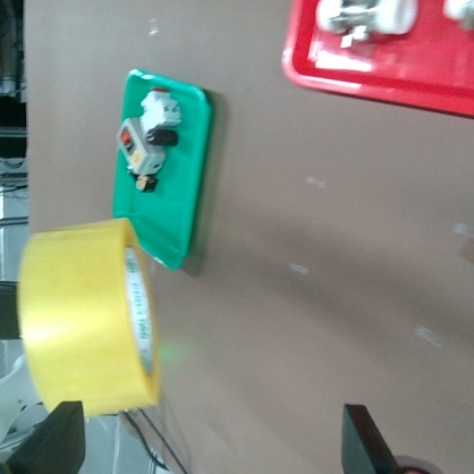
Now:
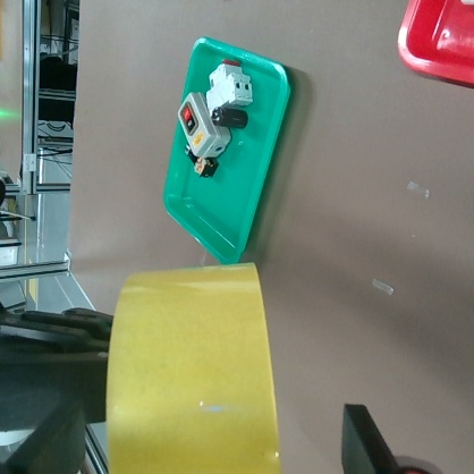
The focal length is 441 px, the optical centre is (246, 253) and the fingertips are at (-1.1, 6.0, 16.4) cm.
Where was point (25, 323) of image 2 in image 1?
out of view
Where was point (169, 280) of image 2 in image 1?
[63, 232]
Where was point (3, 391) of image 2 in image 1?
out of view
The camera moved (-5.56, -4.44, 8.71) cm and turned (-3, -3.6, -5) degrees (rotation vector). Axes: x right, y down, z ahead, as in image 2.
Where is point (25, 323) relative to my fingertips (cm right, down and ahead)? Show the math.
Match in image 1: out of view, so can't triangulate
Depth by eye ≈ 21.4 cm
Right of the camera = (x - centre x) · depth / focal length = (25 - 246) · 21.4 / 441 = -10.7 cm
Down from the camera = (y - centre y) · depth / focal length = (323 - 253) · 21.4 / 441 = 3.4 cm
From the fingertips = (right, down, depth) - fingertips = (-10.7, 3.4, 21.4) - (-1.1, 6.0, 16.4) = (-9.6, -2.6, 5.0) cm
Between the fingers? no
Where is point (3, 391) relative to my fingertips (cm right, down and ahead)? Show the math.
Match in image 1: out of view, so can't triangulate
Depth by eye ≈ 16.3 cm
Right of the camera ≈ -9.1 cm
Down from the camera ≈ 5.2 cm
From the fingertips = (right, down, depth) - fingertips = (-9.1, 5.2, 16.3) - (-1.1, 6.0, 16.4) = (-8.0, -0.8, -0.1) cm
Between the fingers? no
